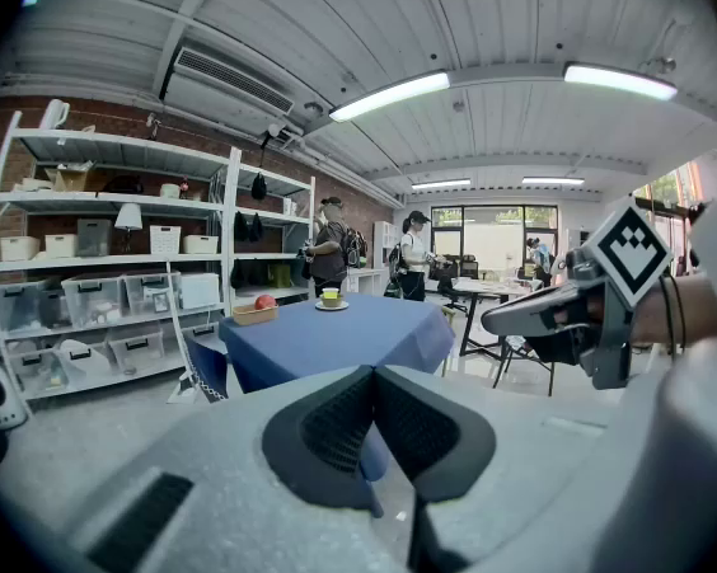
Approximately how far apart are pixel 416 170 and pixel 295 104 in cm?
248.8

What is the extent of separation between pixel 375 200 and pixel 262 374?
5033 mm

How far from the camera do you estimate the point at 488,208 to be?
4.215 metres

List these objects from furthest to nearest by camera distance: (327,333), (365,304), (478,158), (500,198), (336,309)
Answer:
(500,198)
(478,158)
(365,304)
(336,309)
(327,333)

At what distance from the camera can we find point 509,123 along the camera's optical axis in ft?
5.175

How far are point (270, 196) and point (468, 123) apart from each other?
290.7 centimetres

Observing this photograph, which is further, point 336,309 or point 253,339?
point 336,309

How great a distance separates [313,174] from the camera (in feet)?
9.732

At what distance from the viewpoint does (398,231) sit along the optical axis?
17.865ft

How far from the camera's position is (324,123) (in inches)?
77.85

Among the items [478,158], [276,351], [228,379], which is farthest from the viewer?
[478,158]

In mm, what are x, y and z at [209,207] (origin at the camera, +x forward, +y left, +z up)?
(1301, 1243, 628)

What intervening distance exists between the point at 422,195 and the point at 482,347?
15.403ft

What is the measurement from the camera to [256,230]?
164.7 centimetres

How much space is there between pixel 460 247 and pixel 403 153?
119.97 inches

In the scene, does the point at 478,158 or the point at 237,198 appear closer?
the point at 237,198

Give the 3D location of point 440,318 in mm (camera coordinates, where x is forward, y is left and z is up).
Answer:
(856, -385, -154)

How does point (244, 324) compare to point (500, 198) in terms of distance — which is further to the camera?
point (500, 198)

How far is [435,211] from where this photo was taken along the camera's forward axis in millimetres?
5050

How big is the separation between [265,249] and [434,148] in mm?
3138

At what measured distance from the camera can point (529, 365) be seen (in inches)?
57.80

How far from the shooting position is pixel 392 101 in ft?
4.301

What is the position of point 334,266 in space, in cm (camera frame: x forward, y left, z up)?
(190.4, 23.6, 20.2)
